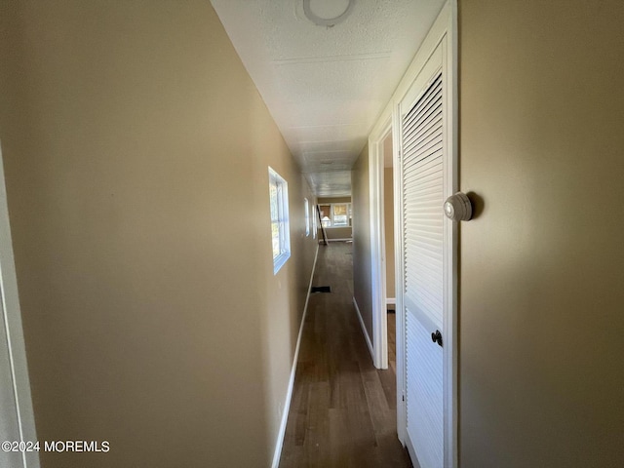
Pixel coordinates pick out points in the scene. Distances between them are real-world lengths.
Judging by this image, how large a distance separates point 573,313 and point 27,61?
3.31ft

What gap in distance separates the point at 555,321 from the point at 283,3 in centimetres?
122

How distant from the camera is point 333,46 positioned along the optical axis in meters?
1.03

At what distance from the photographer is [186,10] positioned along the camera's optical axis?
27.4 inches

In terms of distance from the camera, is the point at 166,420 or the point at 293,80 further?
the point at 293,80

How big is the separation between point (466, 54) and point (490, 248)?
2.06 ft

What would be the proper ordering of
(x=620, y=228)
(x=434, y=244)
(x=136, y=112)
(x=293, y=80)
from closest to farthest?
1. (x=620, y=228)
2. (x=136, y=112)
3. (x=434, y=244)
4. (x=293, y=80)

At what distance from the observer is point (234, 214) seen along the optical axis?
1.03 meters

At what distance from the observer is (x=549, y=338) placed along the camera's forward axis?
517 millimetres

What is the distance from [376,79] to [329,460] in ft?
7.89

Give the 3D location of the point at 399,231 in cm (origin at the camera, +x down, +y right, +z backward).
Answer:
(-2, 59, -158)

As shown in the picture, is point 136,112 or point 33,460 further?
point 136,112

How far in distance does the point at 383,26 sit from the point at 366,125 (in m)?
1.15

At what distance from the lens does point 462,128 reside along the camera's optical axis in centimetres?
80

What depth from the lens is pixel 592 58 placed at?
0.42 m

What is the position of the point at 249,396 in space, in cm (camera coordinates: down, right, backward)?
(78, -30, -112)

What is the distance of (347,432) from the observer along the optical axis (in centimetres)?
176

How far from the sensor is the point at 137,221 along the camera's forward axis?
513mm

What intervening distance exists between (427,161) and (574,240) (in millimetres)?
741

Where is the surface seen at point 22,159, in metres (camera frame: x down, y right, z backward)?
(-0.10, -0.40, -0.33)

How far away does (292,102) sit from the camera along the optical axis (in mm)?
1555

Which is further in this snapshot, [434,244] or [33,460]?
[434,244]

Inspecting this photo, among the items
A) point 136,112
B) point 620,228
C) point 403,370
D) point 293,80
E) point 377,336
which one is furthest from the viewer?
point 377,336
